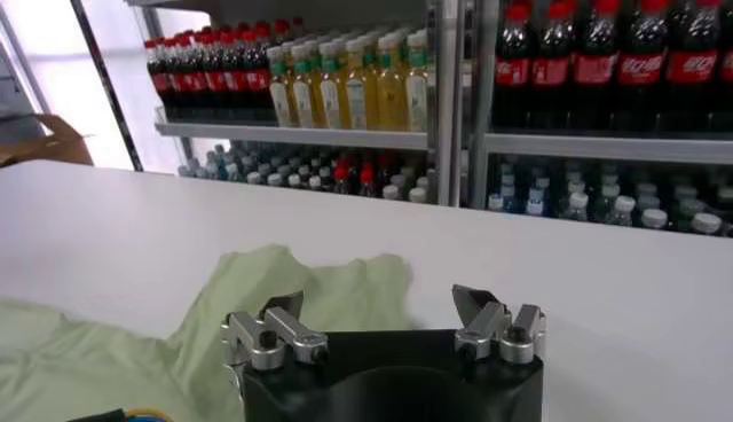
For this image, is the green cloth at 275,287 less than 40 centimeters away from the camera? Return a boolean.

true

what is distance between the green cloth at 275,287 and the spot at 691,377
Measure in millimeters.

251 millimeters

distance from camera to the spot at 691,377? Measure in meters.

0.195 meters

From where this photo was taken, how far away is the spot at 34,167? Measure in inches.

24.4 inches

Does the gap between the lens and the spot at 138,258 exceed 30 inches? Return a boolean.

false

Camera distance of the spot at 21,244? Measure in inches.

15.2 inches

